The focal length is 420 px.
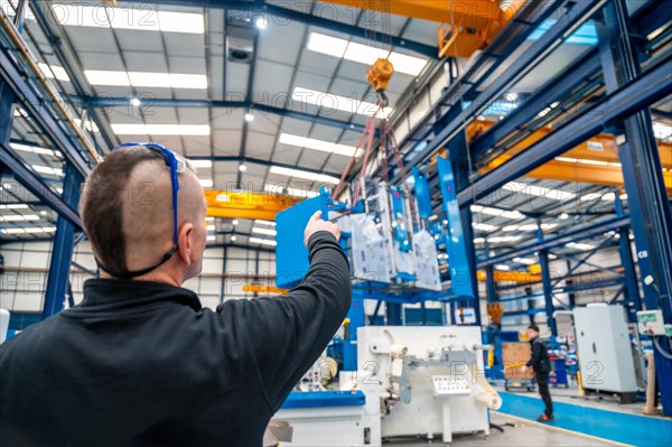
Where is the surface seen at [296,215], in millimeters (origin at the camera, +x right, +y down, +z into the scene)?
(-365, -72, 3895)

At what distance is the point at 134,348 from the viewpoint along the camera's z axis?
62cm

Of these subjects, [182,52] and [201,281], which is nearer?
[182,52]

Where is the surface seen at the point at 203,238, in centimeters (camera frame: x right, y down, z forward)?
(-26, 3, 84)

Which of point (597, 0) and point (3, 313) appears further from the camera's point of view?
point (597, 0)

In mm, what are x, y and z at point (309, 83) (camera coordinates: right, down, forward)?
(-615, -3273, 9906)

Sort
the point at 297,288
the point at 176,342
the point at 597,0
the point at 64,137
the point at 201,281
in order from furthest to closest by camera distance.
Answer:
the point at 201,281 > the point at 64,137 > the point at 597,0 > the point at 297,288 > the point at 176,342

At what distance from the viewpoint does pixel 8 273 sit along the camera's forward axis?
2103 cm

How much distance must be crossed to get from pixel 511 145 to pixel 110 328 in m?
9.46

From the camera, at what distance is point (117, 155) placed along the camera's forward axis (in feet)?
2.60

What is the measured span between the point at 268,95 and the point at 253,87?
437mm

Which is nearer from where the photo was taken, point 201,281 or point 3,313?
point 3,313

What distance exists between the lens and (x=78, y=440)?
0.60 meters

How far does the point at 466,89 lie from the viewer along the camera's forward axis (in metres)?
7.42

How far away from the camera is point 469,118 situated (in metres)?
6.91

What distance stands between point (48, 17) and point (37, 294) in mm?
18871

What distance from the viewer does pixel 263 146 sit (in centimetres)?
1352

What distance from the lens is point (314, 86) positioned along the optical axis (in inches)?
394

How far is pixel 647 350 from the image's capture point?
7293 millimetres

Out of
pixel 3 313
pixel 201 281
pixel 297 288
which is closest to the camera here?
pixel 297 288

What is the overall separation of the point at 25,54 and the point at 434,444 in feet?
23.7

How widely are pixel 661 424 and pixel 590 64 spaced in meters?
5.31

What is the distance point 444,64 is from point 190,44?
532 cm
